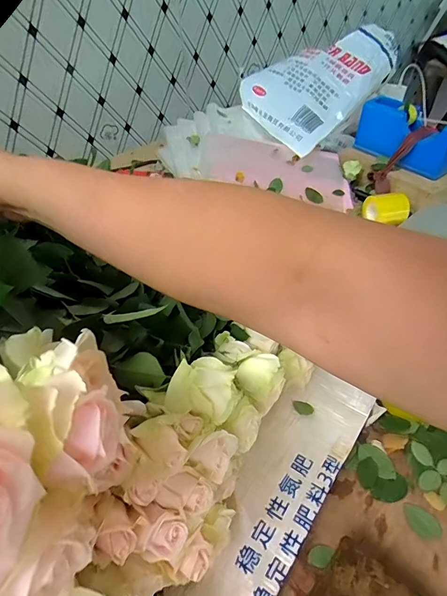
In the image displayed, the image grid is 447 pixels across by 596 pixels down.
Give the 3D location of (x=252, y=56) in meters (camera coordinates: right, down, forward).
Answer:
(0.105, -0.870, 1.350)

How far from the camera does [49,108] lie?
99.0 cm

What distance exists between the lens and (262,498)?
377mm

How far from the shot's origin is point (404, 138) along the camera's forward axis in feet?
2.41

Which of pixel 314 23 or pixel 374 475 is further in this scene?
pixel 314 23

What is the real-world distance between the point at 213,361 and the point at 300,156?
0.61m

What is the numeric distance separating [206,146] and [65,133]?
472 mm

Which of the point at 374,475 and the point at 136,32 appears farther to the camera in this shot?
the point at 136,32

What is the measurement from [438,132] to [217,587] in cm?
75.6

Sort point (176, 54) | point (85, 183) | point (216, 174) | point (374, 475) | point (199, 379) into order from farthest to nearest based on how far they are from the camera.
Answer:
point (176, 54) > point (216, 174) > point (374, 475) > point (199, 379) > point (85, 183)

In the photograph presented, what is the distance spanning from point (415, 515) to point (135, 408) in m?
0.31

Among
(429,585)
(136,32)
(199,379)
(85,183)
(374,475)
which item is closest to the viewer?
(85,183)

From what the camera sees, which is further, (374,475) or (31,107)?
(31,107)

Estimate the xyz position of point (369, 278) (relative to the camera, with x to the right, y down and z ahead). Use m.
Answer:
(0.070, -0.009, 0.179)

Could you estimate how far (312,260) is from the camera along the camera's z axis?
18.7 centimetres

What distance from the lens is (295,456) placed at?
40.5 centimetres

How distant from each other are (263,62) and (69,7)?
28.75 inches

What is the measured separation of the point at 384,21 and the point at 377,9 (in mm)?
194

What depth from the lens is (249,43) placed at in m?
1.32

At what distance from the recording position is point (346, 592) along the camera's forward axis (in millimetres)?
299

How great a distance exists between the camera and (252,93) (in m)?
0.89

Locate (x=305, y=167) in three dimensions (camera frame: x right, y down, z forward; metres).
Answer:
(0.174, -0.275, 0.792)

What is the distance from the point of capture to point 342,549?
323 mm
